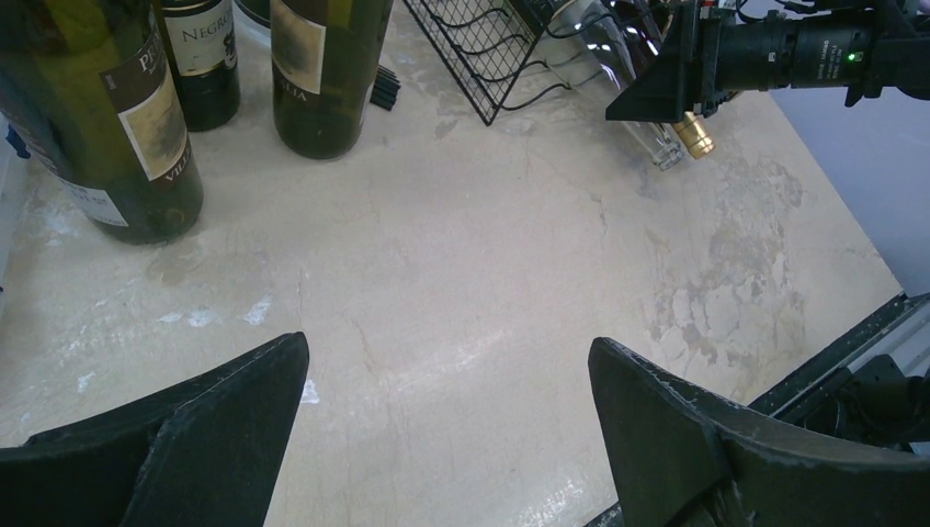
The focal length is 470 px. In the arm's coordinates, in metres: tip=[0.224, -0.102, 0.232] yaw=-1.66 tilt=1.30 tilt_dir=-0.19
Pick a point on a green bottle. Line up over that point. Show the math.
Green bottle: pixel (207, 35)
Where the gripper would land: (356, 425)
Gap right in the picture ≈ -0.133 m
Gap up in the picture ≈ 0.224 m
Picture right, in the arm's axes = (cos(yaw), sin(yaw)) = (cos(-1.66), sin(-1.66)) = (-0.089, -0.996)
Picture up, in the arm's axes = (-sin(yaw), cos(yaw)) = (0.996, -0.089)
Move = gap right · picture right + gap up · picture up = -0.133 · (-0.089, -0.996) + 0.224 · (0.996, -0.089) = (0.235, 0.113) m
Target = tip + move = (0.224, -0.102) + (0.235, 0.113) = (0.459, 0.011) m
Distance to move = √(0.235² + 0.113²) = 0.261 m
Lined up before moving (within 0.02 m)? 0.261 ≥ 0.02, so no
